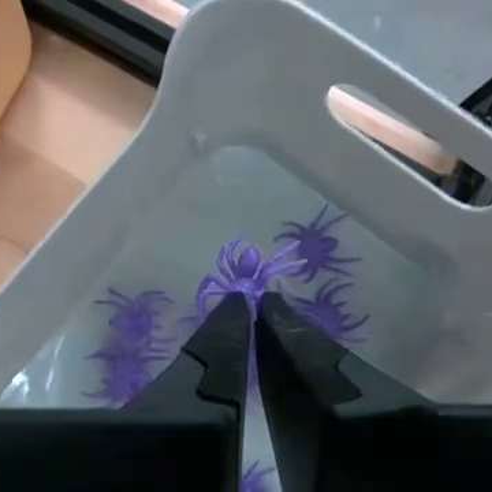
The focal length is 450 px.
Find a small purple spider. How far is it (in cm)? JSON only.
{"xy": [319, 309], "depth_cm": 17.6}
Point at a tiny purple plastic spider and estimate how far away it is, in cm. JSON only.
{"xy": [252, 473], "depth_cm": 16.4}
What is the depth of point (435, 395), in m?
0.157
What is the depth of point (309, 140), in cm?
15.4
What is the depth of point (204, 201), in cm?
18.5
